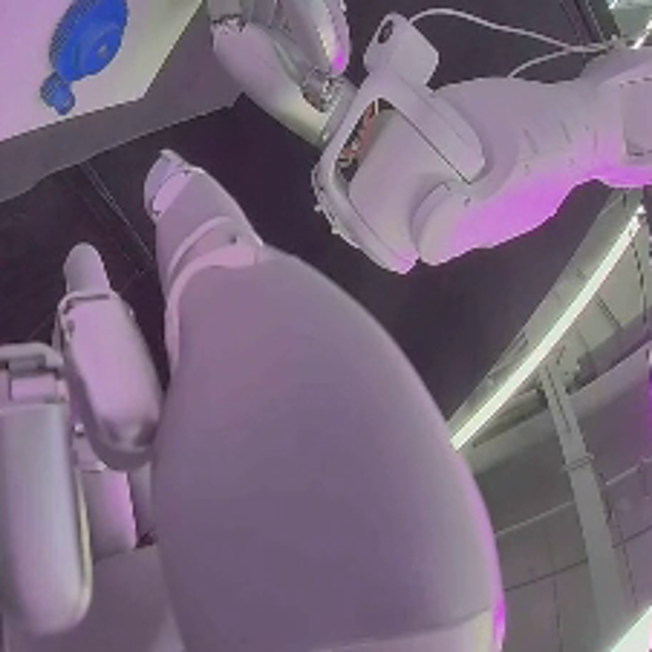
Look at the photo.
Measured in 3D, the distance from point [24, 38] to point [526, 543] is 301.6 cm.
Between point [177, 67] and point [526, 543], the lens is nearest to point [177, 67].
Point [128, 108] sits 35.5 cm from the camera.
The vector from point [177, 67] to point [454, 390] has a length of 96.5 cm.
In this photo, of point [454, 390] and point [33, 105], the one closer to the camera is point [33, 105].
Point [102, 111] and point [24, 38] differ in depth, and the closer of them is point [24, 38].
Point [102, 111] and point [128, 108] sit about 5.1 cm from each other.
